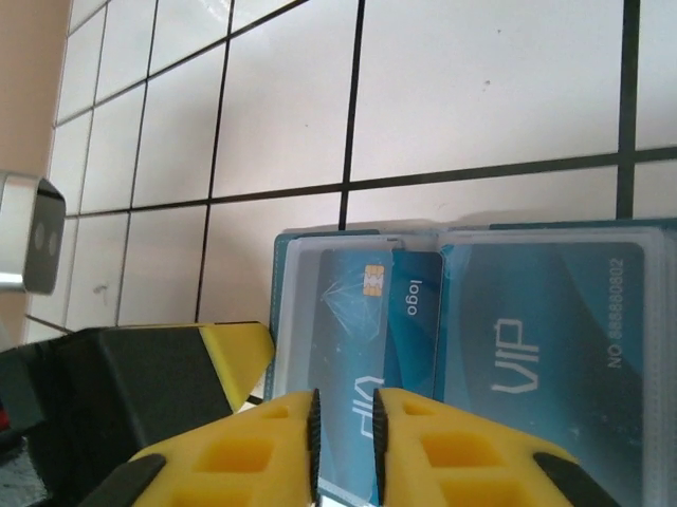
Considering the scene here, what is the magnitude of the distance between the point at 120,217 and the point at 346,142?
8.45 inches

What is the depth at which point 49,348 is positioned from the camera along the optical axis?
0.466 feet

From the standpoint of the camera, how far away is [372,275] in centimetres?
15.0

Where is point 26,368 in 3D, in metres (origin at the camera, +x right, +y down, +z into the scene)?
(-0.093, 0.033, 0.124)

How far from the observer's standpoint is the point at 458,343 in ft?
0.417

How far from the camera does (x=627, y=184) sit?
0.115 m

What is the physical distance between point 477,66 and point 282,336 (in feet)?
0.421

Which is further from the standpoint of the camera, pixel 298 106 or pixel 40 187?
pixel 298 106

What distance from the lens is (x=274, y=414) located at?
0.257 feet

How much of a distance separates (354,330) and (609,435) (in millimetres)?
81

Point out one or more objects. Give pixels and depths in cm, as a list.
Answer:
- blue card (361, 338): 15.0 cm

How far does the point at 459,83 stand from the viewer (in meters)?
0.150

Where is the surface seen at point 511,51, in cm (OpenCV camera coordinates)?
(5.8, -7.0, 14.0)

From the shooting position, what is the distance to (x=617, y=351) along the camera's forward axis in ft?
0.335

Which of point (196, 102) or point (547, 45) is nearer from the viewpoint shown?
point (547, 45)

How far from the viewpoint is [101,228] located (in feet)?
1.094

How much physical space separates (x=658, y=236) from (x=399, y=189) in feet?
0.275

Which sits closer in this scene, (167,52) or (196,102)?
(196,102)
